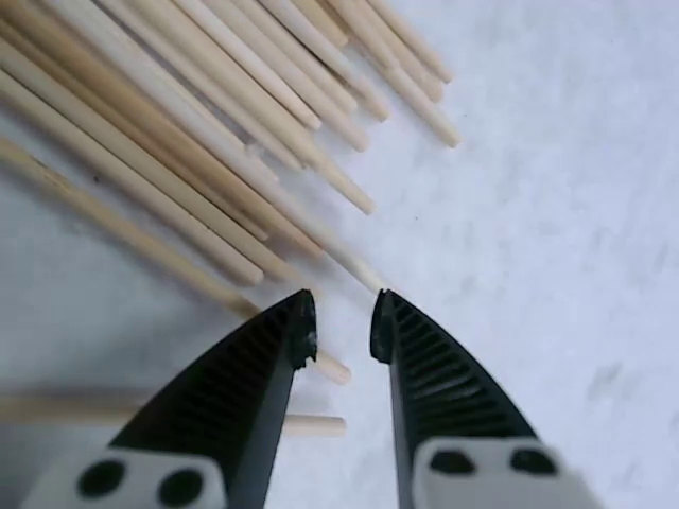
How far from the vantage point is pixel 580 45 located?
18.5 centimetres

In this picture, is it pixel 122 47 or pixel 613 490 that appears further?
pixel 613 490

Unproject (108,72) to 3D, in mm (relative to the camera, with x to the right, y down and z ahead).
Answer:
(-62, -47, 123)

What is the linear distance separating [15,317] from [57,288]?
0.012 meters

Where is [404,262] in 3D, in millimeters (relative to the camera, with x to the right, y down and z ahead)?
(18, 3, 163)

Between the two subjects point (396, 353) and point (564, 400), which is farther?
point (564, 400)

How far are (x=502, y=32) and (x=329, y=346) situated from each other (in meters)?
0.127

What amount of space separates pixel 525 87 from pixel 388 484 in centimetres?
15.1

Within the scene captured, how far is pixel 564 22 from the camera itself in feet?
0.596

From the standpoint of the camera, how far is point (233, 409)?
0.091m

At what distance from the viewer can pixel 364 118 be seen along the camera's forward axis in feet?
0.512

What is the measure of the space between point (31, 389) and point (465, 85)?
0.535 feet

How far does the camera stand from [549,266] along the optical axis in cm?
18.4

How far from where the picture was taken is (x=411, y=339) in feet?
0.371

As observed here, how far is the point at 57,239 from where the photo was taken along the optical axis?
0.128m

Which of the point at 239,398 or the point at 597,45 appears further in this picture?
the point at 597,45

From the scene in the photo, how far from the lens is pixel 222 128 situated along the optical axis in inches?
5.30
